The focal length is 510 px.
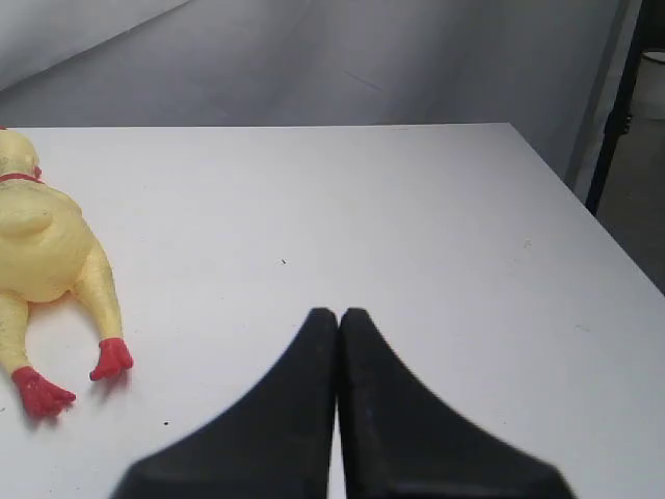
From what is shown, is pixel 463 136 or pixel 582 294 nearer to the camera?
pixel 582 294

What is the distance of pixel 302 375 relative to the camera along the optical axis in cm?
8.4

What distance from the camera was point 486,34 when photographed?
2.478 ft

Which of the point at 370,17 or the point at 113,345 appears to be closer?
the point at 113,345

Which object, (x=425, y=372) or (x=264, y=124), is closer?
(x=425, y=372)

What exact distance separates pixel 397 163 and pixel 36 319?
0.382 metres

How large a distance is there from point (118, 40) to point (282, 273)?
1.687 feet

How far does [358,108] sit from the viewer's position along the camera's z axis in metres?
0.800

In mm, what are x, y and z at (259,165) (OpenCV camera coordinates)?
(-80, -71, 569)

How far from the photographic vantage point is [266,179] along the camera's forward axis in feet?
1.790

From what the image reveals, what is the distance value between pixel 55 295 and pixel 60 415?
9.7cm

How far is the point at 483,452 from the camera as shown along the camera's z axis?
2.39 inches

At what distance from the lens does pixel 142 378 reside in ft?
1.079

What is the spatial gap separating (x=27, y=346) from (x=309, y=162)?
13.00 inches

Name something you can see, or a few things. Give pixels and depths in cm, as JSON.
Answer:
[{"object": "dark stand", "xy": [618, 104], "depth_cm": 81.1}]

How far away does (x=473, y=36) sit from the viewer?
29.71 inches

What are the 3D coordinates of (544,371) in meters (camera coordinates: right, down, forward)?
(0.142, 0.095, 0.343)

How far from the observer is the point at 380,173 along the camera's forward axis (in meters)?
0.562
